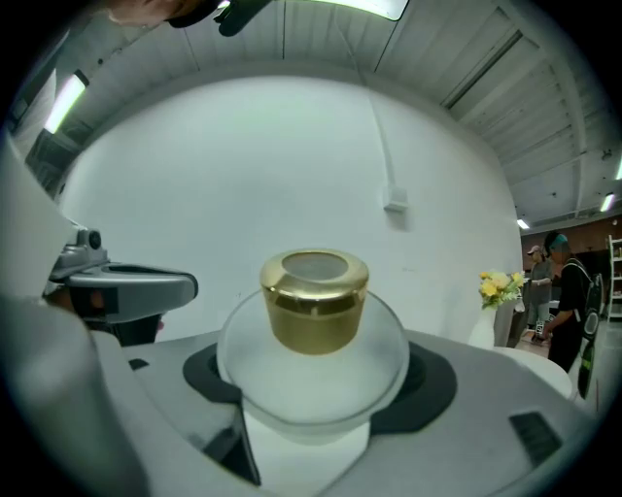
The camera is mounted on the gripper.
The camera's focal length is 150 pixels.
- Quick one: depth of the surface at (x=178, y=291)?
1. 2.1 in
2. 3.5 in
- 2
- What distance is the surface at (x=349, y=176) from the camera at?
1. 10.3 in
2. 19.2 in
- 2
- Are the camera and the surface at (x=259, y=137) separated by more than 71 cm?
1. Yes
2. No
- 2
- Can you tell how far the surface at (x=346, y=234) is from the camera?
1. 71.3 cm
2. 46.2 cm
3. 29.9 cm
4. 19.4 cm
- 2
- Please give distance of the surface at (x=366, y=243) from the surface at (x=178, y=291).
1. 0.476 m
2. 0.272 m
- 1
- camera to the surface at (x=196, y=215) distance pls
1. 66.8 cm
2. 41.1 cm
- 2
